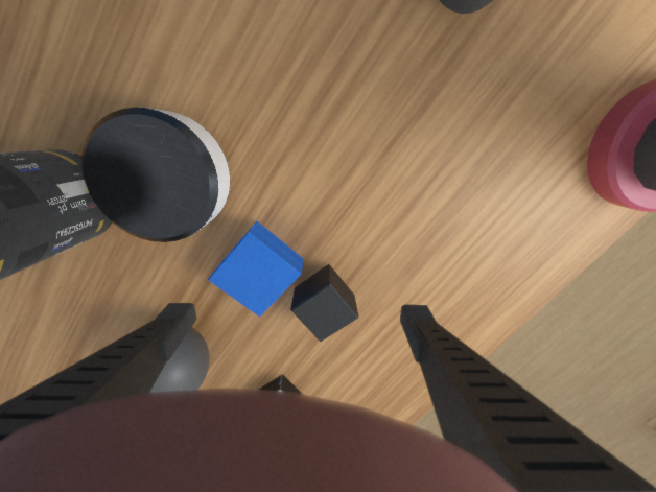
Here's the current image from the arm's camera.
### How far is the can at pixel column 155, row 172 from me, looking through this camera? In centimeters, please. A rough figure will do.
Its depth is about 19 centimeters.

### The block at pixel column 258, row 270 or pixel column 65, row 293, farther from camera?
Probably pixel column 65, row 293.

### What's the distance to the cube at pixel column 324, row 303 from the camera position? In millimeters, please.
220 millimeters.

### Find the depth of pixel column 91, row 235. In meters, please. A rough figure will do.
Estimated at 0.21 meters.

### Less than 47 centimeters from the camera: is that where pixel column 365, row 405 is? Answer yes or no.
Yes

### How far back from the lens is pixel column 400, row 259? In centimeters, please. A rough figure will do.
Pixel column 400, row 259 sits about 25 centimeters away.

